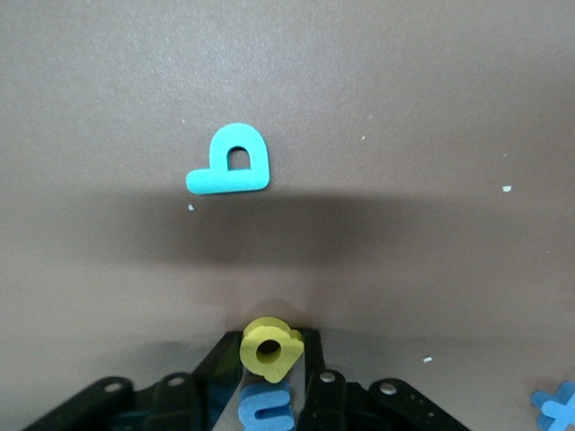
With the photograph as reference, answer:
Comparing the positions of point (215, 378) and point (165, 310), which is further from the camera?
point (165, 310)

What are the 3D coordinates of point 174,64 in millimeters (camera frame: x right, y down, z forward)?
(-43, -57, 128)

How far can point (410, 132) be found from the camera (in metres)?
0.142

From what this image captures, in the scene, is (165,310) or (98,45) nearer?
(98,45)

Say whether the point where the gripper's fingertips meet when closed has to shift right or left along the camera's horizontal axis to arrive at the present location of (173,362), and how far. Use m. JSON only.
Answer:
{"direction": "left", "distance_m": 0.041}

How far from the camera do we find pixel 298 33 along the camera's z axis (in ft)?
0.426

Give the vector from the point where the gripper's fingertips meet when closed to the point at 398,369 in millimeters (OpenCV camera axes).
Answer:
(62, 9, 1)

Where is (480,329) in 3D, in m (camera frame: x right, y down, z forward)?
(0.091, 0.052, 0.165)

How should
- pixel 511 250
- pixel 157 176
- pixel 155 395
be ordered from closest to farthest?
pixel 155 395 < pixel 157 176 < pixel 511 250

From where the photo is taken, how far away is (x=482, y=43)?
13.7 cm

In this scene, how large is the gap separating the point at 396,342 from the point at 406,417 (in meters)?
0.069

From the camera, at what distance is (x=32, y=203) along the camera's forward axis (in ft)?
0.436

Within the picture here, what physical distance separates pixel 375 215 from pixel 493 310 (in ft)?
0.251

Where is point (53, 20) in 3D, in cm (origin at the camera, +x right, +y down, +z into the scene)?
(-8.3, -7.0, 12.1)

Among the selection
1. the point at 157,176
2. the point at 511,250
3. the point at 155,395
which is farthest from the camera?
the point at 511,250

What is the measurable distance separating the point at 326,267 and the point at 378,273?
0.078 feet

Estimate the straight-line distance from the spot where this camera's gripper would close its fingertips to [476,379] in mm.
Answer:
104

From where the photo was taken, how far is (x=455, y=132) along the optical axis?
14.4cm

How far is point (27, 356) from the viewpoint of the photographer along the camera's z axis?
0.145 meters

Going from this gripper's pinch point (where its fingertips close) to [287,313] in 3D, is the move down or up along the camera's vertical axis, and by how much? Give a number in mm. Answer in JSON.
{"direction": "up", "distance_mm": 21}

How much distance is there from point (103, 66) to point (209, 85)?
3.8 centimetres

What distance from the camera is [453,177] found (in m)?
0.148

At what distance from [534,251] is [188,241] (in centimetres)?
15.5

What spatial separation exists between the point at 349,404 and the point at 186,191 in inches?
3.78

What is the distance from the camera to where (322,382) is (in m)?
0.115

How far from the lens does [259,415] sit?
0.519 feet
